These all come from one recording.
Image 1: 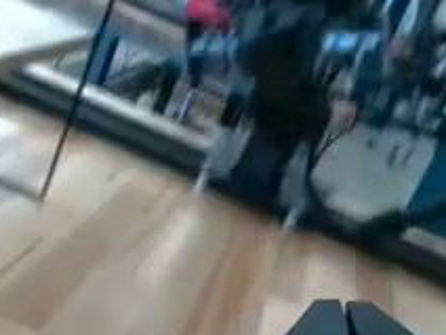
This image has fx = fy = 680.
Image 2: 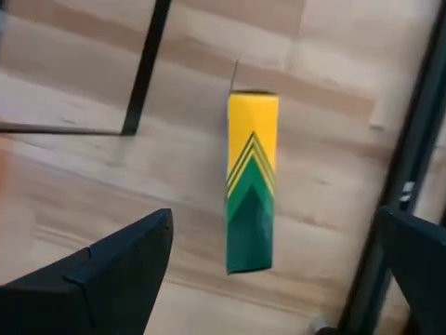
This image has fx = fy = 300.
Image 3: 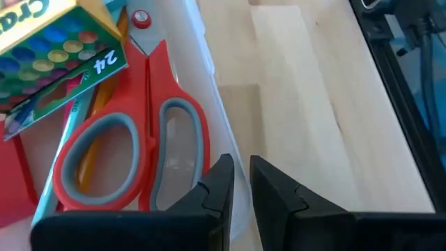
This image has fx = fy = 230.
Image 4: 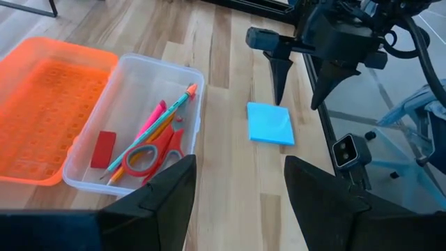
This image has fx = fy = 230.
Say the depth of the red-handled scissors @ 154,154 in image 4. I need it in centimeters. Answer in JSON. {"value_cm": 28.4}
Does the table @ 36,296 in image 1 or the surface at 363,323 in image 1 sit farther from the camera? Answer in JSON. {"value": "table @ 36,296 in image 1"}
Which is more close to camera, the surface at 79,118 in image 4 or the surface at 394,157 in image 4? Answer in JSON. {"value": "surface at 79,118 in image 4"}
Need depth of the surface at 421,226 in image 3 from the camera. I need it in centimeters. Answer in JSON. {"value_cm": 3.6}
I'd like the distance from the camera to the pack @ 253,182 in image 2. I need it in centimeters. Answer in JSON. {"value_cm": 16.9}
